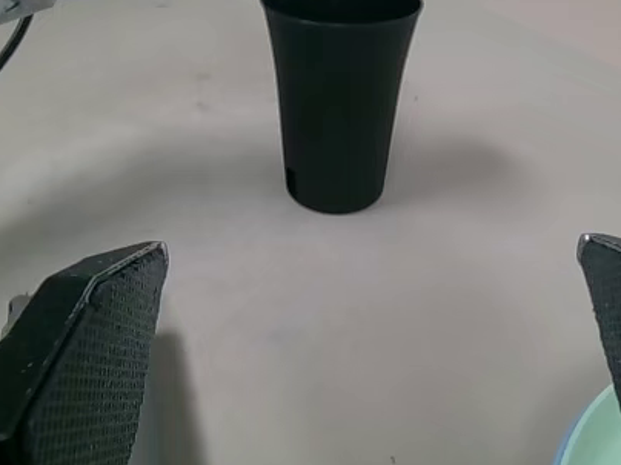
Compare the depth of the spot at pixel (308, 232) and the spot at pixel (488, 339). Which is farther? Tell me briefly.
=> Farther: the spot at pixel (308, 232)
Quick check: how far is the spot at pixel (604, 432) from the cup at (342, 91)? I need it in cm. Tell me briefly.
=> roughly 17.6cm
